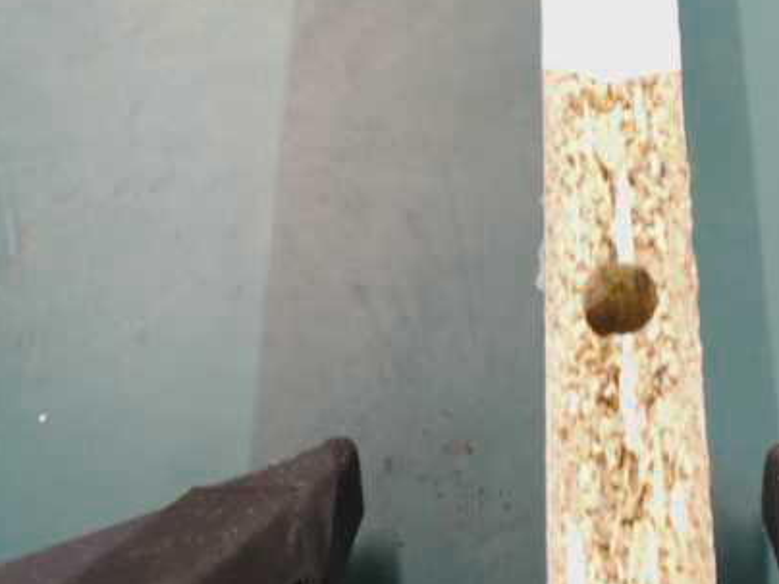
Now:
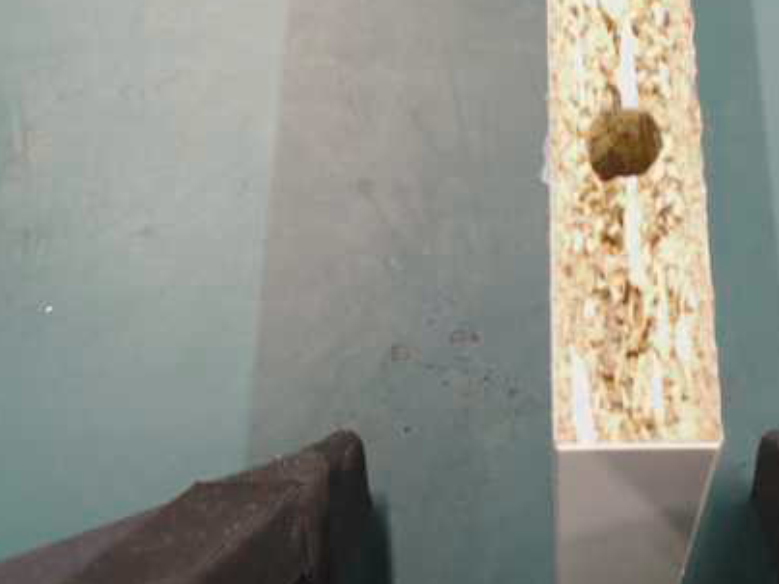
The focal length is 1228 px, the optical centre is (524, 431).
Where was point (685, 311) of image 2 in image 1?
[680, 477]
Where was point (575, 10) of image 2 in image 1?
[571, 159]
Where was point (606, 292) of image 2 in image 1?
[601, 456]
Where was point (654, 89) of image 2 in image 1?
[650, 243]
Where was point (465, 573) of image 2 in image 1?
out of view
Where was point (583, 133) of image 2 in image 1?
[579, 289]
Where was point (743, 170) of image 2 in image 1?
[738, 278]
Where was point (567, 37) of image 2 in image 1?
[564, 188]
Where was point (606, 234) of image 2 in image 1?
[601, 395]
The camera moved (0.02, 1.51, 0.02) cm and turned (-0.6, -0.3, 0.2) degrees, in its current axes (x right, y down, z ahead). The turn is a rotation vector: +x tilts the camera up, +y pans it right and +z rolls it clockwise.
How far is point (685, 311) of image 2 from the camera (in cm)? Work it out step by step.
Match in image 1: (680, 477)
Lens distortion: small
Corrected for the turn = (680, 477) rotated by (0.6, 0.3, -0.2) degrees = (687, 464)
Disparity in y = 464 - 311 = 153 px
Pixels from centre = 464 - 431 = 33 px
Depth = (focal length * move down - pixels from centre * move ahead) / disparity = (1228 * 1.51 - 33 * 0.02) / 153 = (1854.28 - 0.66) / 153 = 1853.62 / 153 = 12.1 cm
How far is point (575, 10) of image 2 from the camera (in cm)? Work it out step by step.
Match in image 1: (571, 159)
Lens distortion: small
Corrected for the turn = (571, 159) rotated by (0.6, 0.3, -0.2) degrees = (577, 145)
Disparity in y = 145 - 10 = 135 px
Pixels from centre = 145 - 431 = -286 px
Depth = (focal length * move down - pixels from centre * move ahead) / disparity = (1228 * 1.51 - (-286) * 0.02) / 135 = (1854.28 - (-5.72)) / 135 = 1860 / 135 = 13.8 cm
